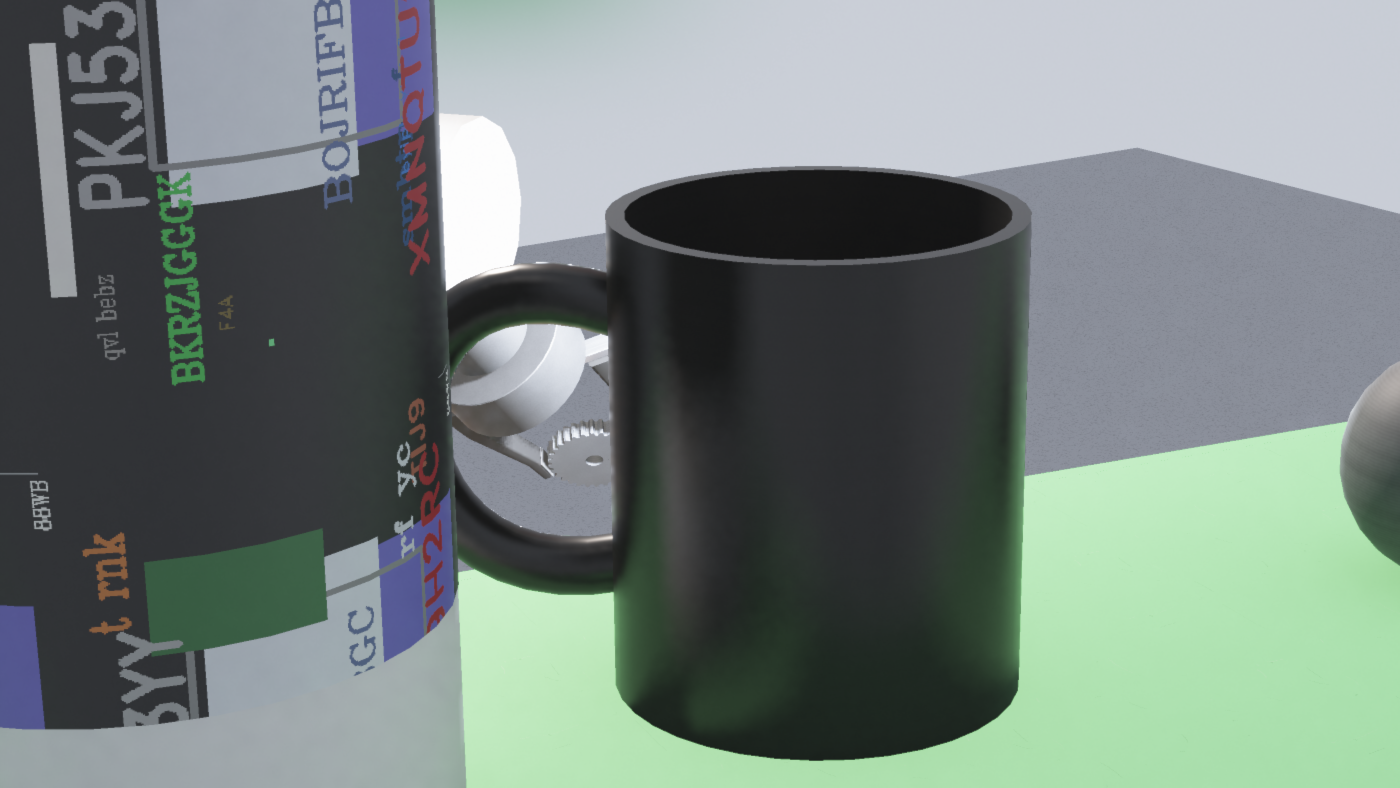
The depth of the mug at (794, 454) is 384 mm.
The depth of pixel (1375, 256) is 5989 mm.
Along the depth axis, the gear at (582, 453) lies beyond pixel (512, 687) by 1085 mm.
Judging by eye, pixel (120, 39) is 294 mm from the camera.
The real-world distance between pixel (1375, 256) and the mug at (794, 454) is approximately 5823 mm.
The 3D distance between the gear at (582, 453) and pixel (120, 39) comes to 1220 mm.
Depth comparison of pixel (217, 254) and pixel (450, 121): the farther is pixel (450, 121).
The actual distance between pixel (217, 254) and pixel (450, 121) is close to 1003 mm.
